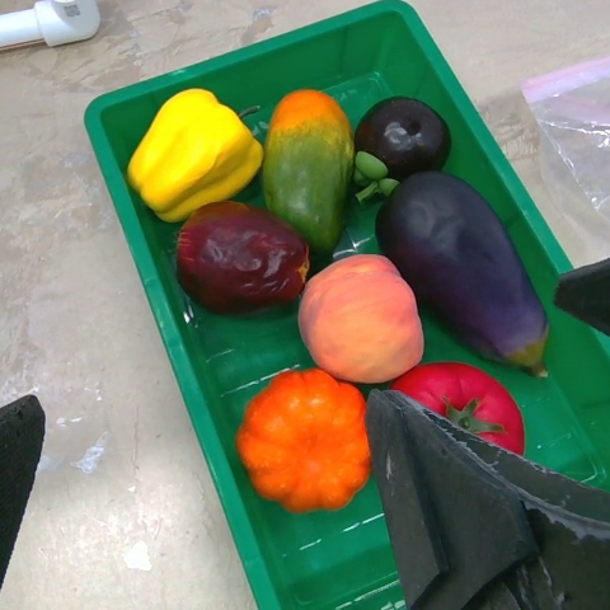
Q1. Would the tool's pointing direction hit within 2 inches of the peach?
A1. Nope

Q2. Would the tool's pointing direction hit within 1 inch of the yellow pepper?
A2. Nope

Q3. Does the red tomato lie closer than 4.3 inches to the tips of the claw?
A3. Nope

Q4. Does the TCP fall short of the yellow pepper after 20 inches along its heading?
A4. Nope

